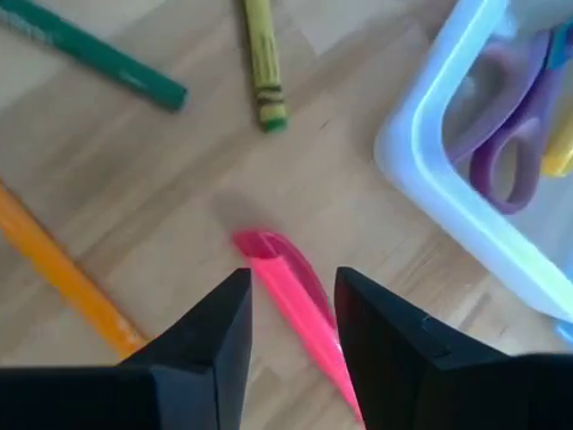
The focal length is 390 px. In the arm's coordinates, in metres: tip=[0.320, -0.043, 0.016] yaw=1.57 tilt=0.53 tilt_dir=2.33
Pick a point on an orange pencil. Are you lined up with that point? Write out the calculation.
Orange pencil: pixel (0, 209)
Spot straight below the gripper: (265, 272)
Error right in the picture ≈ -0.076 m
Error up in the picture ≈ 0.020 m
Picture right, in the arm's axes = (cos(yaw), sin(yaw)) = (cos(1.57), sin(1.57)) = (0.001, 1.000)
Picture up, in the arm's axes = (-sin(yaw), cos(yaw)) = (-1.000, 0.001)
Move = error right * picture right + error up * picture up = -0.076 * (0.001, 1.000) + 0.020 * (-1.000, 0.001) = (-0.020, -0.076) m
Target = tip + move = (0.320, -0.043) + (-0.020, -0.076) = (0.300, -0.119) m
Distance to move = sqrt((-0.020)^2 + (-0.076)^2) = 0.079 m
Lined up (within 0.02 m)? 0.079 >= 0.02, so no
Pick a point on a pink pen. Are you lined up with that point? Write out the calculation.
Pink pen: pixel (285, 281)
Spot straight below the gripper: (265, 272)
Error right in the picture ≈ 0.008 m
Error up in the picture ≈ -0.003 m
Picture right, in the arm's axes = (cos(yaw), sin(yaw)) = (cos(1.57), sin(1.57)) = (0.001, 1.000)
Picture up, in the arm's axes = (-sin(yaw), cos(yaw)) = (-1.000, 0.001)
Move = error right * picture right + error up * picture up = 0.008 * (0.001, 1.000) + (-0.003) * (-1.000, 0.001) = (0.003, 0.008) m
Target = tip + move = (0.320, -0.043) + (0.003, 0.008) = (0.323, -0.035) m
Distance to move = sqrt(0.003^2 + 0.008^2) = 0.009 m
Lined up (within 0.02 m)? 0.009 < 0.02, so yes
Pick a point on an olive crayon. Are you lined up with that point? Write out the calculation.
Olive crayon: pixel (263, 66)
Spot straight below the gripper: (265, 272)
Error right in the picture ≈ -0.001 m
Error up in the picture ≈ 0.069 m
Picture right, in the arm's axes = (cos(yaw), sin(yaw)) = (cos(1.57), sin(1.57)) = (0.001, 1.000)
Picture up, in the arm's axes = (-sin(yaw), cos(yaw)) = (-1.000, 0.001)
Move = error right * picture right + error up * picture up = -0.001 * (0.001, 1.000) + 0.069 * (-1.000, 0.001) = (-0.069, -0.001) m
Target = tip + move = (0.320, -0.043) + (-0.069, -0.001) = (0.251, -0.044) m
Distance to move = sqrt((-0.069)^2 + (-0.001)^2) = 0.069 m
Lined up (within 0.02 m)? 0.069 >= 0.02, so no
